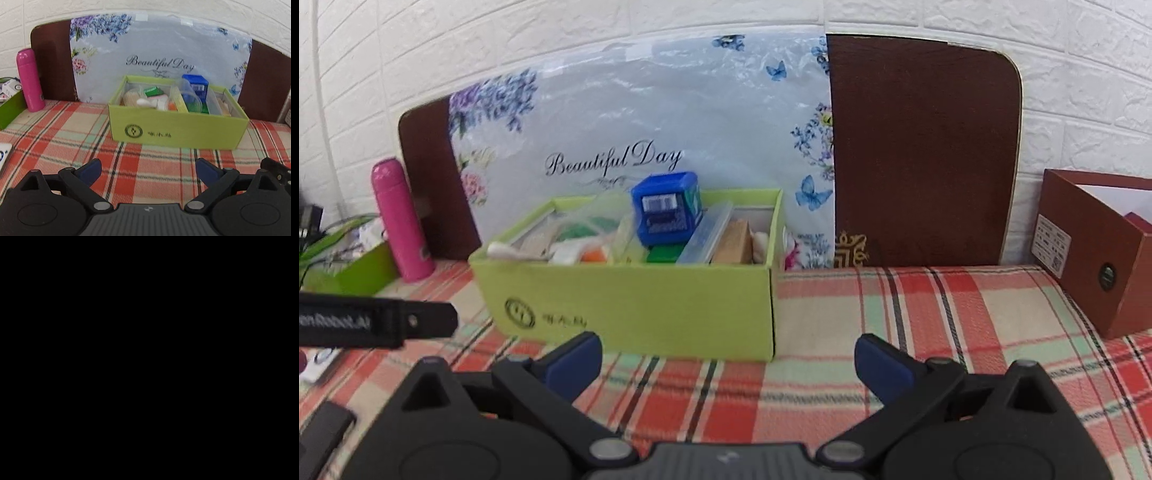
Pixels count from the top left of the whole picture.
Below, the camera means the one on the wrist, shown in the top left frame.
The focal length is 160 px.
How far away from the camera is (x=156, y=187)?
251 millimetres

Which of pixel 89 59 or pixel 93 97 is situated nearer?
pixel 89 59

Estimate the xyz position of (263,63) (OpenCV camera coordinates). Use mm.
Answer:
(336, -159, 341)

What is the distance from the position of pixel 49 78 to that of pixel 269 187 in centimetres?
55.5

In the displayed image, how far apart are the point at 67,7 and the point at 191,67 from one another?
1.264 ft

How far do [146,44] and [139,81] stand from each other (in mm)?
103

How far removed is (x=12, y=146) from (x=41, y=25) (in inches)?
13.80

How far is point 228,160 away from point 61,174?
1.064 ft

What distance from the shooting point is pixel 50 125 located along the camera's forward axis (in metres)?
0.356

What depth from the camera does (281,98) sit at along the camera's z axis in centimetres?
38.7

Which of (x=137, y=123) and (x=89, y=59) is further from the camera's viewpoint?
(x=89, y=59)

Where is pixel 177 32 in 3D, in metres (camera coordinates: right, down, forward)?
(0.076, -0.205, 0.335)

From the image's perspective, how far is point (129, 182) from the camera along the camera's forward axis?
25.7cm

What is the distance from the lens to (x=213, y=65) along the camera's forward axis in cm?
37.0

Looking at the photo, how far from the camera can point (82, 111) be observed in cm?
41.8

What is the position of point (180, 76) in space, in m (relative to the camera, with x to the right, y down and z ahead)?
(0.092, -0.109, 0.399)

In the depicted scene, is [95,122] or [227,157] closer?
[227,157]

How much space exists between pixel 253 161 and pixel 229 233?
0.347m

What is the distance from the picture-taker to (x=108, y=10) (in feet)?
1.093

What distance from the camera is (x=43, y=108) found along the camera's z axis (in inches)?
16.95

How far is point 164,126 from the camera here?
11.73 inches
